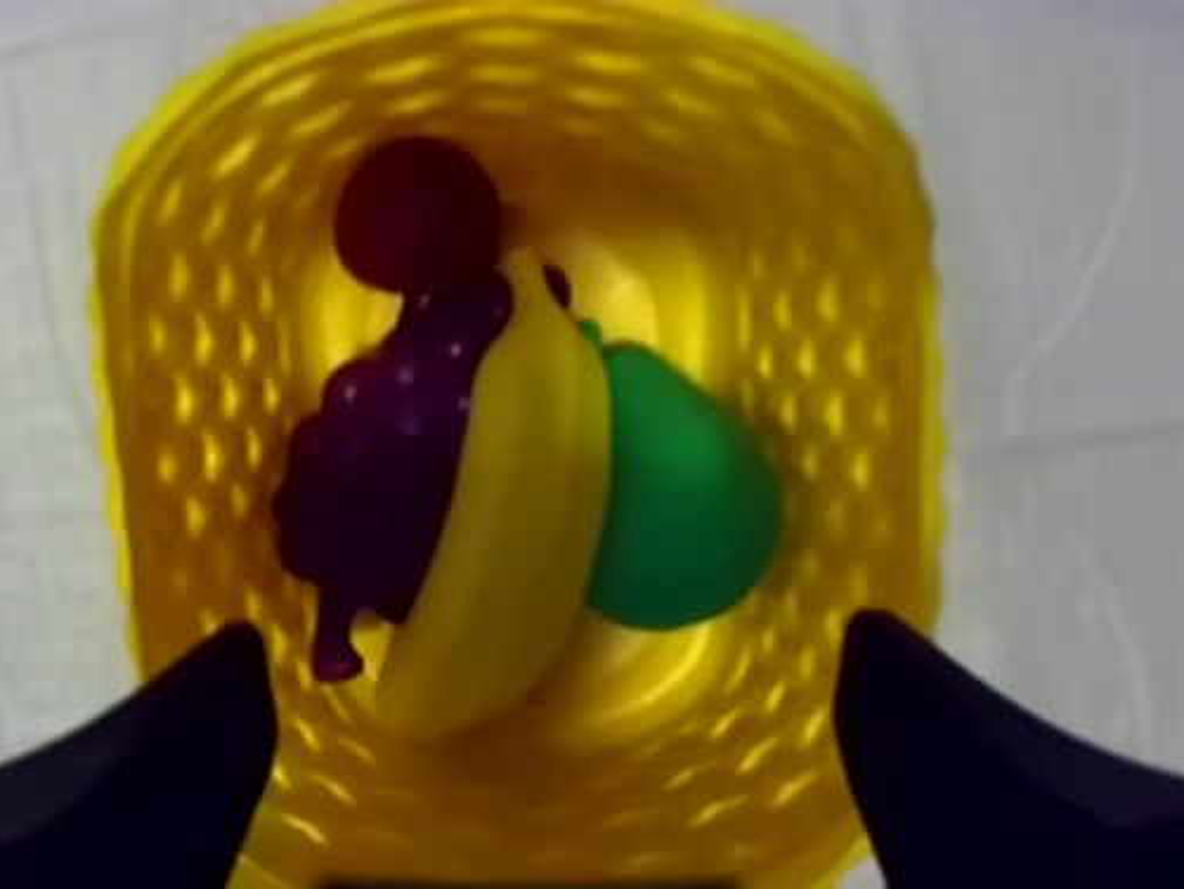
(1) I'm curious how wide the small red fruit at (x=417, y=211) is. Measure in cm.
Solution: ~4.6 centimeters
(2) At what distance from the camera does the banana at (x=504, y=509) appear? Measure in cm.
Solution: ~21.0 centimeters
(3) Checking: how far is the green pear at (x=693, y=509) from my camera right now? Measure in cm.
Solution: ~23.9 centimeters
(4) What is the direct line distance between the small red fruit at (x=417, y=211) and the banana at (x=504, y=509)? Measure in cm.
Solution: ~8.3 centimeters
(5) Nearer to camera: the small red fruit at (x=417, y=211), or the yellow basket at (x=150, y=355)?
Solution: the yellow basket
